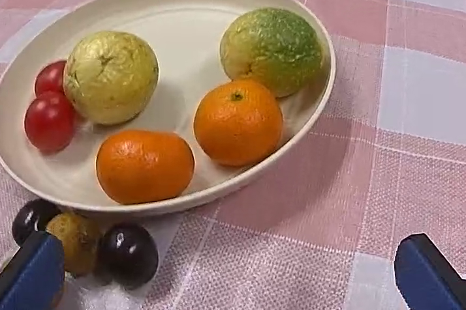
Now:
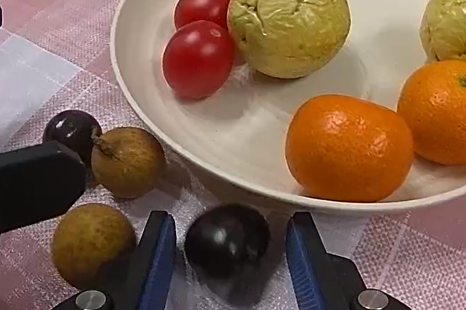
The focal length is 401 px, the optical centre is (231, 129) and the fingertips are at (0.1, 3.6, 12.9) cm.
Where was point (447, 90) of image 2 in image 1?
[220, 107]
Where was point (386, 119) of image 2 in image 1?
[156, 139]
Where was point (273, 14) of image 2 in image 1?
[86, 78]
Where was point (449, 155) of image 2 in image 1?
[233, 157]
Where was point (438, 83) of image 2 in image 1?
[214, 103]
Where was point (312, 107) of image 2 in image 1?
[108, 143]
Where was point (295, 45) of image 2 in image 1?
[107, 98]
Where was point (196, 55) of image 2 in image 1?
[45, 119]
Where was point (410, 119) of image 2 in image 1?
[198, 135]
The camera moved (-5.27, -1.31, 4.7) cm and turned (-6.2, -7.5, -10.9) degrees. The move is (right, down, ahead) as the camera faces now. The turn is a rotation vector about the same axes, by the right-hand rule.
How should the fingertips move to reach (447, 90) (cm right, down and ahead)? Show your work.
In image 1: (220, 107)
Lens distortion: too large to triangulate
Depth by eye ≈ 12.2 cm
Right of the camera ≈ 7.4 cm
Down from the camera ≈ -1.3 cm
From the fingertips = (right, down, depth) - fingertips = (7.4, -1.3, 12.2) - (0.1, 3.6, 12.9) = (7.3, -4.9, -0.7) cm
Would the fingertips close on that exact spot? no
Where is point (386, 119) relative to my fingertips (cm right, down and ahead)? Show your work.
In image 1: (156, 139)
Lens distortion: small
With the camera's turn undone = (156, 139) rotated by (6.2, 7.5, 10.9) degrees = (212, 87)
Shift in x = 212 - 386 = -174 px
Pixels from centre = 212 - 231 = -19 px
Depth = (focal length × move right - pixels from centre × move ahead) / shift = (401 × (-5.27) - (-19) × 4.7) / (-174) = (-2113.27 - (-89.3)) / (-174) = -2023.97 / (-174) = 11.6 cm
Right of the camera ≈ 4.7 cm
Down from the camera ≈ -0.3 cm
From the fingertips = (right, down, depth) - fingertips = (4.7, -0.3, 11.6) - (0.1, 3.6, 12.9) = (4.6, -3.9, -1.3) cm
Would the fingertips close on that exact spot? no
